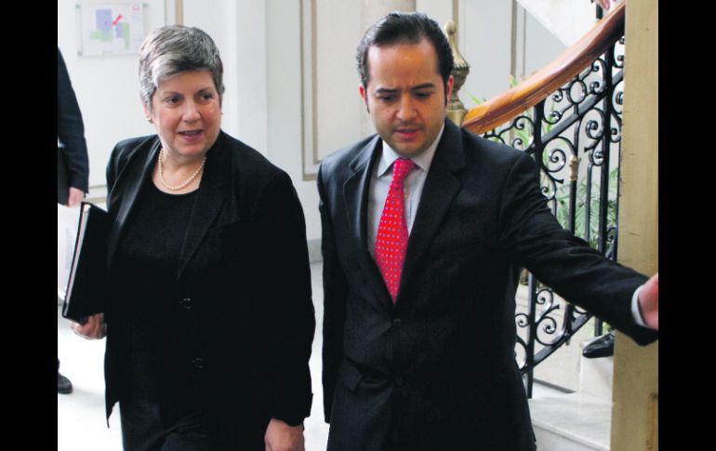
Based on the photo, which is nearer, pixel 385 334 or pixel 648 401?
pixel 648 401

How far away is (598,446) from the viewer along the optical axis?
3.28 m

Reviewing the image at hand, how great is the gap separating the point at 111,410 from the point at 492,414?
101 centimetres

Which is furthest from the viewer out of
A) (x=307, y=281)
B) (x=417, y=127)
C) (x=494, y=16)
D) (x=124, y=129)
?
(x=494, y=16)

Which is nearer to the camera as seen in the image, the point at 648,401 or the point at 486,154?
the point at 648,401

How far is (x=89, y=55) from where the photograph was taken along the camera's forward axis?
22.4ft

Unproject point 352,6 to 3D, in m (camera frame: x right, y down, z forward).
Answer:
(-0.04, -1.80, 8.36)

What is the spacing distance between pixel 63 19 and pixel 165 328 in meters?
4.87

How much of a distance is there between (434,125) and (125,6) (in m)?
5.42

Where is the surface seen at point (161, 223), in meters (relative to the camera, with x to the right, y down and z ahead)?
(-0.46, 0.00, 2.38)

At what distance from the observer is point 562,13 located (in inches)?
229

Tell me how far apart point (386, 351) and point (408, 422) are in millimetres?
160

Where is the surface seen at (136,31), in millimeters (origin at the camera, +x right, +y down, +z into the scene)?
(-1538, -1348, 7051)

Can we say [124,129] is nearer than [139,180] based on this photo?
No

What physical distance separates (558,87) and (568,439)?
117cm

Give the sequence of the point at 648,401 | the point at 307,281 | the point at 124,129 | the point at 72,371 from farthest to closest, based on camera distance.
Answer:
the point at 124,129
the point at 72,371
the point at 307,281
the point at 648,401

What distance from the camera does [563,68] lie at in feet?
10.6

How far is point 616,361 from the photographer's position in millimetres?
1573

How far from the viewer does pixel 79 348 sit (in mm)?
6055

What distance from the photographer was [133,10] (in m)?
7.03

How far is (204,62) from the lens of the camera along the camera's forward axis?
7.43 ft

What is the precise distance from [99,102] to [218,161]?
4.86 m

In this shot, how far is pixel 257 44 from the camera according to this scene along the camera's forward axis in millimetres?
7758
